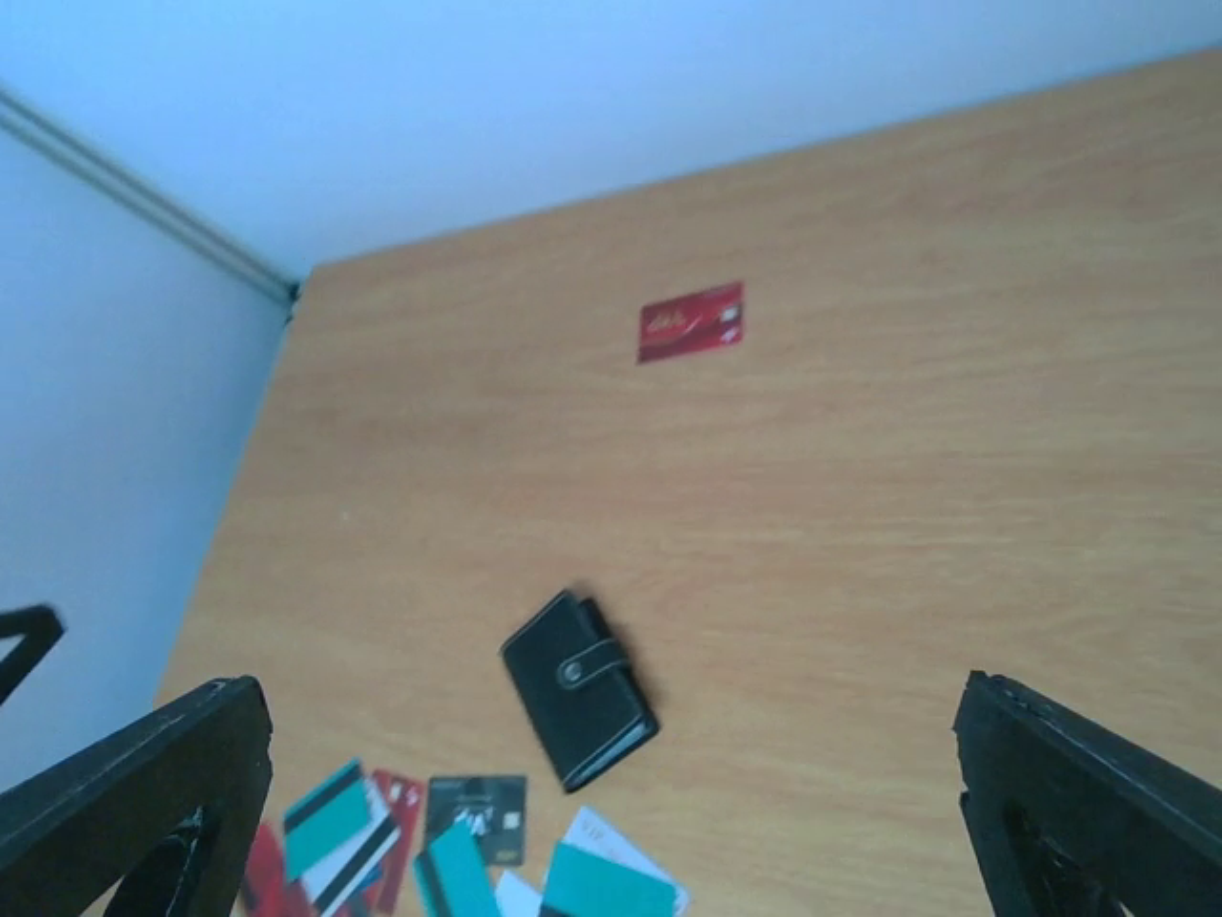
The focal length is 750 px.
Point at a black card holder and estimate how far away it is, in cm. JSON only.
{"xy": [569, 669], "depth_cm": 47.9}
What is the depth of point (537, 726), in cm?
48.0
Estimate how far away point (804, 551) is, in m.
0.455
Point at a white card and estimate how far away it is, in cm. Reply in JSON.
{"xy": [592, 835], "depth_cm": 45.3}
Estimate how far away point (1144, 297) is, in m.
0.412
